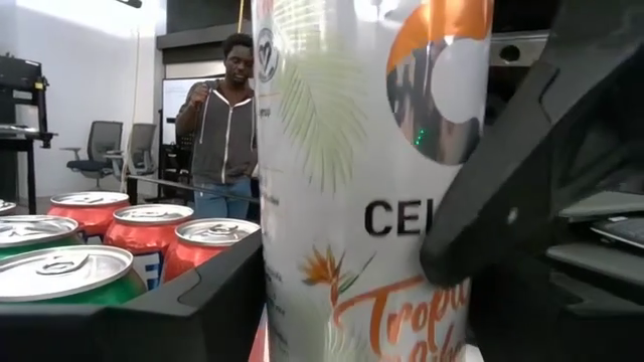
Suppose the robot spins its wrist half a turn around the camera's viewing axis. Would the red can at 139,232 then appear left or right of the drink can at 372,68?
Answer: Right
For an observer opposite the camera and looking at it, does the drink can at 372,68 appear to the right of the red can at 139,232?
Answer: No
With image rows numbered from the top starting at zero, is the row number of the red can at 139,232 smaller than that of the drink can at 372,68?
Answer: No
For a time-of-flight sensor at the lens, would the red can at 139,232 or the drink can at 372,68 return its echo earlier? Answer the red can at 139,232 or the drink can at 372,68.
Answer: The drink can
